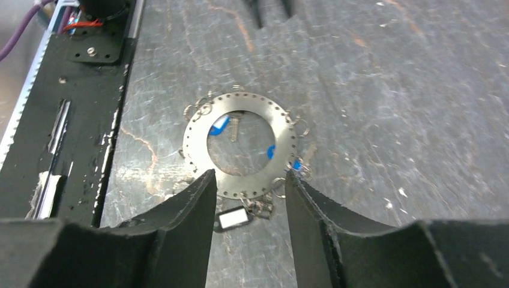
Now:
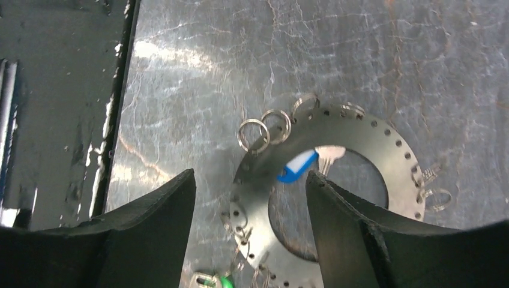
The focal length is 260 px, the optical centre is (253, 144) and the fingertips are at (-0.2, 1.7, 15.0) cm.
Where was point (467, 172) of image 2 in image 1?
[317, 114]
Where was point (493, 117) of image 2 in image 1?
[320, 87]
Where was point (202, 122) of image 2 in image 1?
[165, 113]
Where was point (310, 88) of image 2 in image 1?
[219, 89]
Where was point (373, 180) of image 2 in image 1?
[264, 126]
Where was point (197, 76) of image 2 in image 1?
[161, 93]
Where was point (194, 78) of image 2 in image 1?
[159, 94]
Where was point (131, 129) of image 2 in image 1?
[127, 123]
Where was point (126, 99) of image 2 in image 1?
[125, 109]
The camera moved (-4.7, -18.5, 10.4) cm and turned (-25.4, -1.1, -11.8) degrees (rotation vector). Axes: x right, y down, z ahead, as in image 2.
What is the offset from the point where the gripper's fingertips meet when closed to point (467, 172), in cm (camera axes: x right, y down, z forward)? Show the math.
In image 1: (317, 114)
Lens distortion: small
With the camera's turn undone = (317, 114) rotated by (25.4, 1.1, 11.8) degrees = (352, 0)
Disparity in y = 0 − 172 = -172 px
Pixels from centre = 0 − 144 = -144 px
Depth = (focal length × move down − pixels from centre × move ahead) / disparity = (260 × (-18.5) − (-144) × 10.4) / (-172) = (-4810 − (-1497.6)) / (-172) = -3312.4 / (-172) = 19.3 cm
Right of the camera ≈ 16.1 cm
Down from the camera ≈ 2.1 cm
From the fingertips = (right, down, depth) − fingertips = (16.1, 2.1, 19.3) − (-0.2, 1.7, 15.0) = (16.3, 0.4, 4.3) cm
Between the fingers? no
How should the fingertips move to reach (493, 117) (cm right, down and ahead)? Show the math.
In image 1: (320, 87)
Lens distortion: small
With the camera's turn undone = (320, 87) rotated by (25.4, 1.1, 11.8) degrees = (367, -36)
Disparity in y = -36 − 117 = -153 px
Pixels from centre = -36 − 144 = -180 px
Depth = (focal length × move down − pixels from centre × move ahead) / disparity = (260 × (-18.5) − (-180) × 10.4) / (-153) = (-4810 − (-1872)) / (-153) = -2938 / (-153) = 19.2 cm
Right of the camera ≈ 17.9 cm
Down from the camera ≈ -2.0 cm
From the fingertips = (right, down, depth) − fingertips = (17.9, -2.0, 19.2) − (-0.2, 1.7, 15.0) = (18.1, -3.7, 4.2) cm
Between the fingers? no
